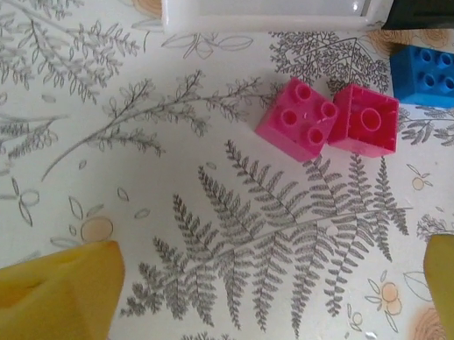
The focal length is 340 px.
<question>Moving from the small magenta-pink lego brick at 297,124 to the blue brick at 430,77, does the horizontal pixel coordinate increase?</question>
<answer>yes</answer>
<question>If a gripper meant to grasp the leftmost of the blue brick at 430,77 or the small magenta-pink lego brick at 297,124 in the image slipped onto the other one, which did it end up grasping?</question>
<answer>the blue brick</answer>
